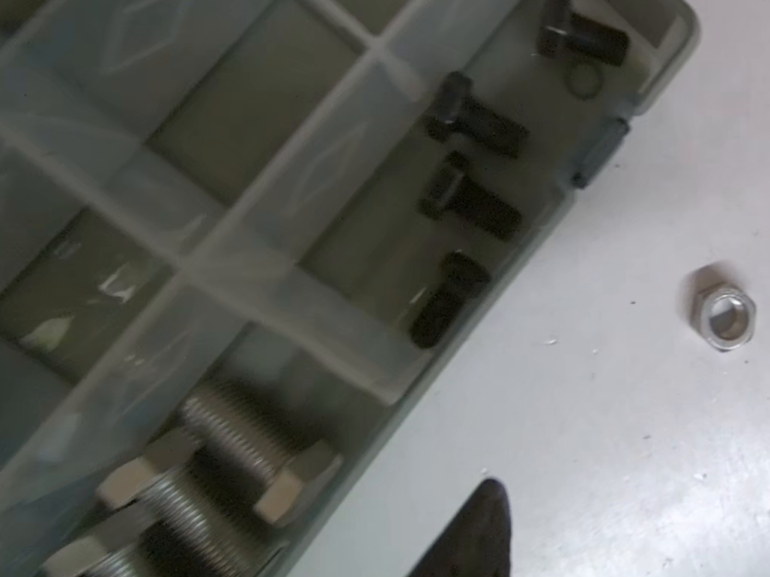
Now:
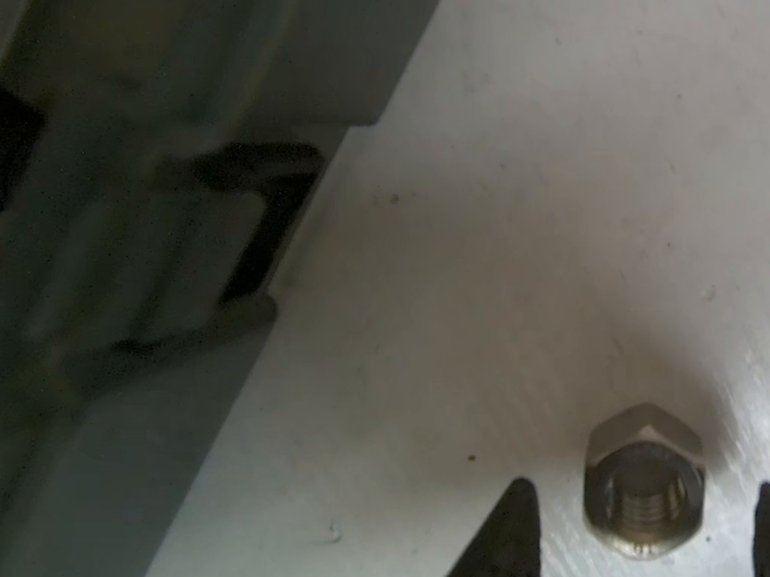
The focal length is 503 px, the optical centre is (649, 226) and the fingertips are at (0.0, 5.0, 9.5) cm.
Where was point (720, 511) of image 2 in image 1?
[759, 334]
